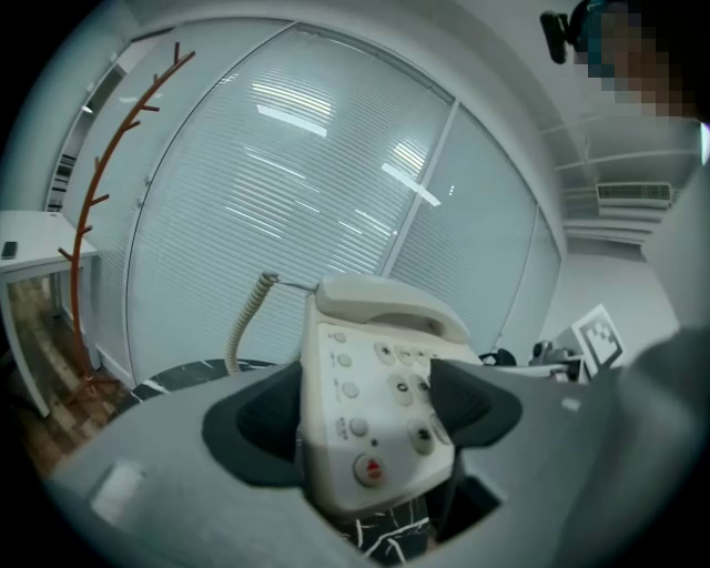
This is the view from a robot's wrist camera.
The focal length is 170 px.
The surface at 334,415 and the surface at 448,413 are 6 cm apart.
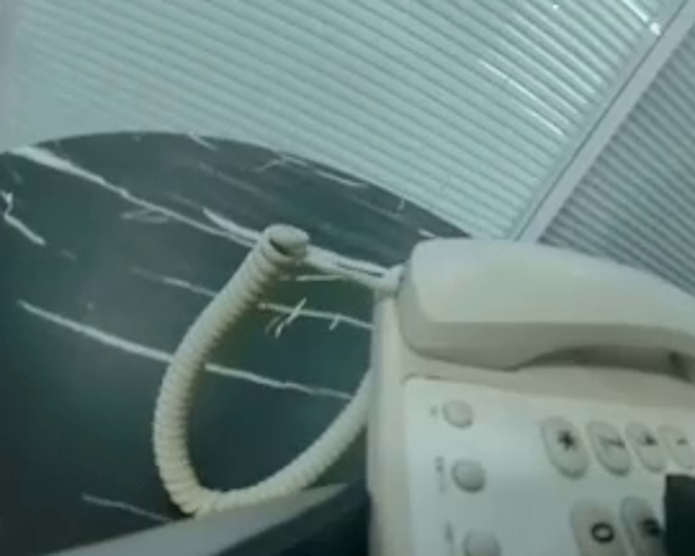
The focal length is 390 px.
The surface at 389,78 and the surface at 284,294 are 39 cm apart.
